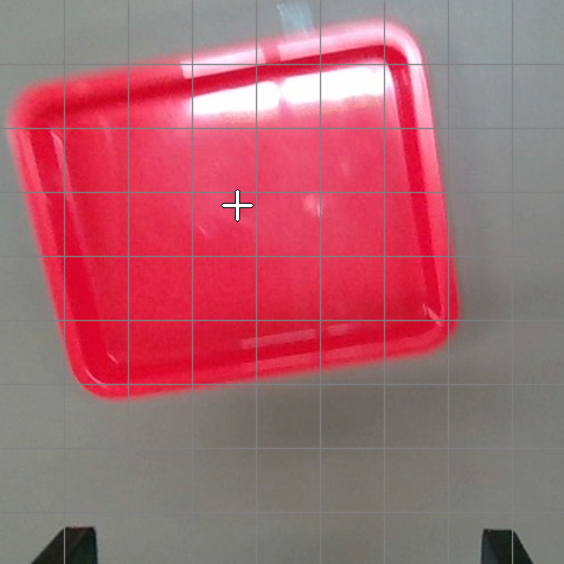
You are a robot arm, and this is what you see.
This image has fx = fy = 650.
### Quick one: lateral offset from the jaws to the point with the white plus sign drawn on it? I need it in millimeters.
71mm left.

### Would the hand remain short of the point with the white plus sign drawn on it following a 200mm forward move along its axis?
Yes.

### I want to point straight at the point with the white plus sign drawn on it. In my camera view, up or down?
Up.

